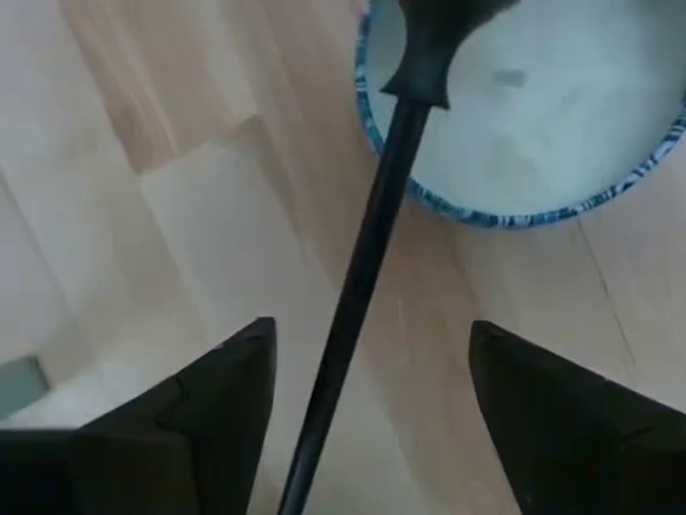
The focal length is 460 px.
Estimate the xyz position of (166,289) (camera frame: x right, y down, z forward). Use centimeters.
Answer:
(-5.4, 1.0, 14.0)

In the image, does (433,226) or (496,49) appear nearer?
(496,49)

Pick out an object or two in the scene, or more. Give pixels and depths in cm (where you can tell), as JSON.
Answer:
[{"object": "blue-rimmed bowl", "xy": [545, 215], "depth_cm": 7.9}, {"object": "thin stem", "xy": [352, 336]}]

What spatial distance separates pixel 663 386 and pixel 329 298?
88 mm

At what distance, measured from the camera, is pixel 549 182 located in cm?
8.0

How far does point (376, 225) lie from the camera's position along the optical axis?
0.238 feet

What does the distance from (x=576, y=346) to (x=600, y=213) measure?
0.03 m

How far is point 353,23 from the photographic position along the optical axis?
0.12 metres

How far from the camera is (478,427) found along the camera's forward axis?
0.418ft

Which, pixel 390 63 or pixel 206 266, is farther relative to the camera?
pixel 206 266

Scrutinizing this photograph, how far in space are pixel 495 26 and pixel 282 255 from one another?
0.08 m

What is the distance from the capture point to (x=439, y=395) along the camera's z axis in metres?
0.13

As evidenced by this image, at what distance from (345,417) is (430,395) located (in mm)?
26

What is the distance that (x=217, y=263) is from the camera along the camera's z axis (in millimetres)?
135

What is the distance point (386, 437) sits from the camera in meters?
0.13

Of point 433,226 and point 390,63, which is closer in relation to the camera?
point 390,63

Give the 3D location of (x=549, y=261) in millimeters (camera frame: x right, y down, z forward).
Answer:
(52, 1, 117)

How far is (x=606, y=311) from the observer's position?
11.7 centimetres
